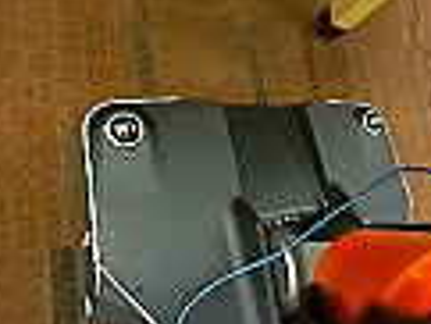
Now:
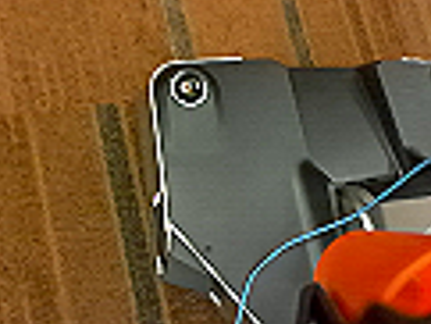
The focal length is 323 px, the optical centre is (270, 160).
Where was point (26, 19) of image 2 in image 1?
out of view
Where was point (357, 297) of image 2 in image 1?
on the gripper
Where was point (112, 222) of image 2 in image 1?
[37, 271]
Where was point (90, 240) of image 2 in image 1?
[9, 289]
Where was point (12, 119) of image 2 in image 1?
out of view
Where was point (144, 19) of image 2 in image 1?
[111, 64]
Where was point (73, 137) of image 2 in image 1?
[11, 175]
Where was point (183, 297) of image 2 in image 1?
out of view
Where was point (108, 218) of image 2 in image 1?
[34, 267]
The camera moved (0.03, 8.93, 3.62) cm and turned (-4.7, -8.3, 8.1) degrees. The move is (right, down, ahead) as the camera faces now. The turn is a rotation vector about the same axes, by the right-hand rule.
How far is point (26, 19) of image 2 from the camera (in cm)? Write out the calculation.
Match in image 1: out of view, so can't triangulate
Estimated depth ≈ 69.4 cm
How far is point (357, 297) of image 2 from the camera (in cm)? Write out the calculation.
Match in image 1: it moves with the camera, so can't triangulate
Estimated depth ≈ 13.0 cm
